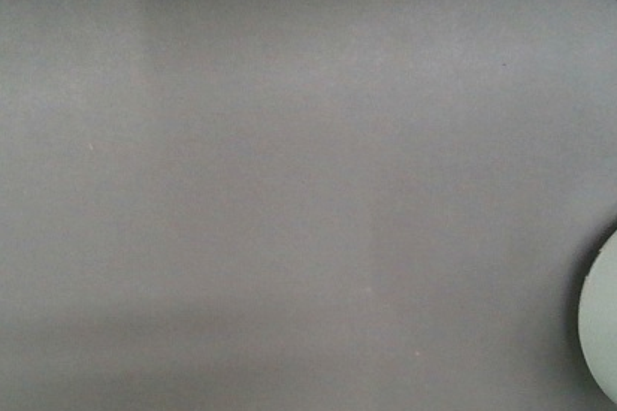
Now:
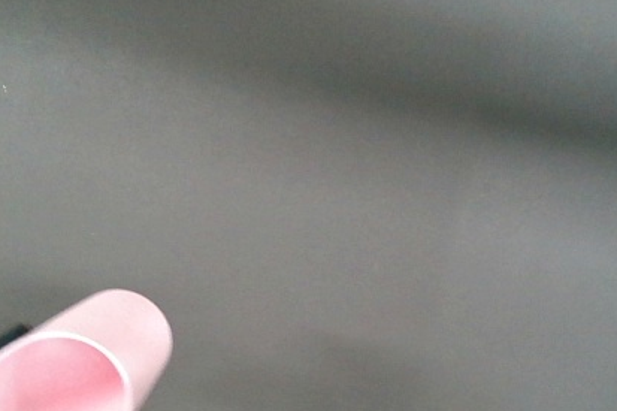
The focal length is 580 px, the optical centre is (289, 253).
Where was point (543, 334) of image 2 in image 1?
[265, 163]
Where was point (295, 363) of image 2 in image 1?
[50, 258]
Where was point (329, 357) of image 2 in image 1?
[79, 243]
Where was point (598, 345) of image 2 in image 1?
[321, 160]
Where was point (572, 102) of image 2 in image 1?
out of view
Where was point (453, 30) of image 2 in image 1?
out of view
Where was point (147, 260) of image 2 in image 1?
out of view
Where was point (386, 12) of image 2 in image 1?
out of view
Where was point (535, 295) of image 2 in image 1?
[246, 128]
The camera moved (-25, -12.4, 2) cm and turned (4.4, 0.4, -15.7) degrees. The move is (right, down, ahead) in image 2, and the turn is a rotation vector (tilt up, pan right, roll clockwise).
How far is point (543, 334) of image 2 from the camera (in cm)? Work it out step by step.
Same point in image 1: (265, 163)
Lens distortion: small
With the camera's turn undone = (265, 163) rotated by (-4.4, -0.4, 15.7) degrees = (280, 204)
Parallax in x = 280 - 543 = -263 px
Pixels from centre = 280 - 289 = -9 px
Depth = (focal length * move right - pixels from centre * move ahead) / parallax = (580 * (-25) - (-9) * 2) / (-263) = (-14500 - (-18)) / (-263) = -14482 / (-263) = 55.1 cm
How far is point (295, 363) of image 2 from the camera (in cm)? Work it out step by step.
Same point in image 1: (50, 258)
Lens distortion: small
With the camera's turn undone = (50, 258) rotated by (-4.4, -0.4, 15.7) degrees = (47, 236)
Parallax in x = 47 - 295 = -248 px
Pixels from centre = 47 - 289 = -242 px
Depth = (focal length * move right - pixels from centre * move ahead) / parallax = (580 * (-25) - (-242) * 2) / (-248) = (-14500 - (-484)) / (-248) = -14016 / (-248) = 56.5 cm
